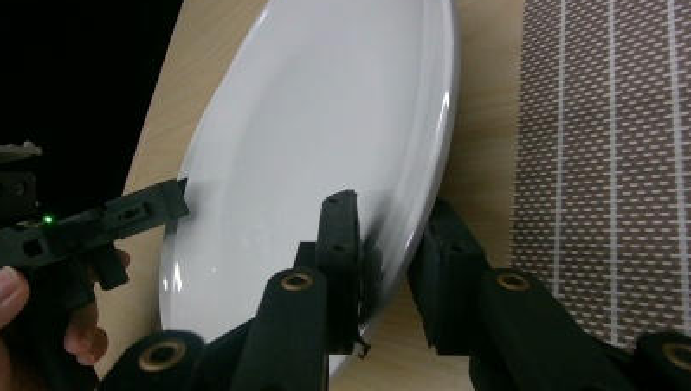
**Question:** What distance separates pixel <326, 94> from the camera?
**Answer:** roughly 17.3 centimeters

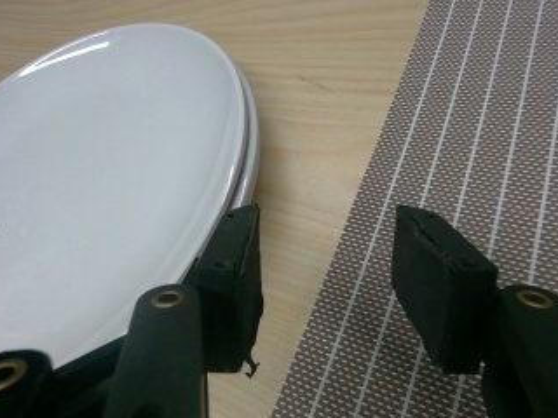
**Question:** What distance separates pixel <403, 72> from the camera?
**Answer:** roughly 17.5 centimeters

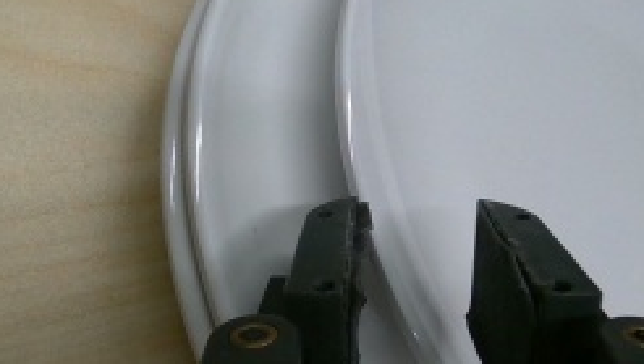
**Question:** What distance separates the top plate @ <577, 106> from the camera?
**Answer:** roughly 18.9 centimeters

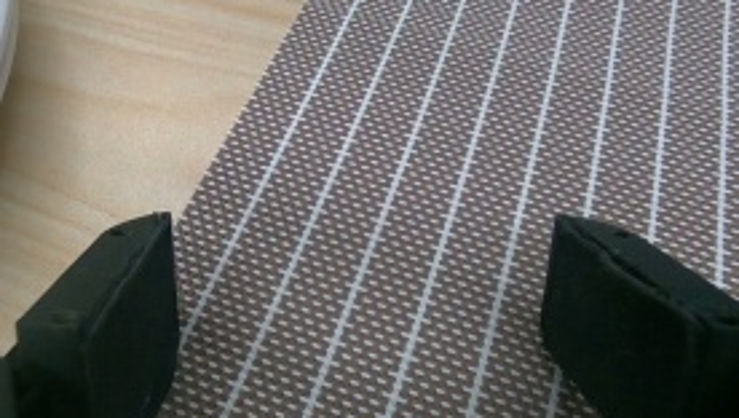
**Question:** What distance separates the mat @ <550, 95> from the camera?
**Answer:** roughly 14.0 centimeters

